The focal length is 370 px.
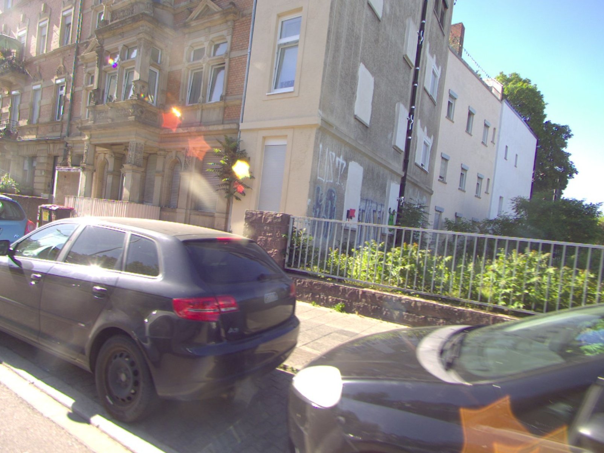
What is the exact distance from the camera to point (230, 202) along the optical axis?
12262 millimetres

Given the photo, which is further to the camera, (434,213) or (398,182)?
(434,213)

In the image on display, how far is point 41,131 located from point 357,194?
18009mm

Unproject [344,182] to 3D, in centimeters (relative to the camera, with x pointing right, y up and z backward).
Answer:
(139, 139, -1237)

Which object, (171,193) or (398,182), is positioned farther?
(398,182)

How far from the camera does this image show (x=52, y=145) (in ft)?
62.3

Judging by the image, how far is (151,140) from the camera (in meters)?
14.0

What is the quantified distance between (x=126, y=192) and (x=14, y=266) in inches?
420

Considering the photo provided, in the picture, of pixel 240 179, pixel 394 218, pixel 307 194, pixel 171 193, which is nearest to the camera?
pixel 307 194

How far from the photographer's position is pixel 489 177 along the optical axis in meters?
28.6

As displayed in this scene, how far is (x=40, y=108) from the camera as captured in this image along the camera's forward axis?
794 inches

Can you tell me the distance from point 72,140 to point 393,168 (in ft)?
49.6

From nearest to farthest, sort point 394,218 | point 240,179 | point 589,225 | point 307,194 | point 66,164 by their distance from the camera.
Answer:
point 307,194 → point 240,179 → point 394,218 → point 66,164 → point 589,225

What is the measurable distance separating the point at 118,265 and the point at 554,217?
27872 millimetres

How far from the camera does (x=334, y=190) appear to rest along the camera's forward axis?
11809 mm

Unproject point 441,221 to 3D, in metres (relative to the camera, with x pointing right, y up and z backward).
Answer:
(8.54, 0.29, -23.33)

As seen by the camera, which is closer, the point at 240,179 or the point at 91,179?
the point at 240,179

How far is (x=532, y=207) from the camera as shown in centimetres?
2388

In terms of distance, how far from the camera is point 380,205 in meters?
15.4

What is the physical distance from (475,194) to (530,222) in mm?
4984

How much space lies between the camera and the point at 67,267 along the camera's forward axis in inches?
121

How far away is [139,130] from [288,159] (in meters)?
6.21

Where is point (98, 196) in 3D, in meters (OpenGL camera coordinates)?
(-9.46, 1.32, -16.91)
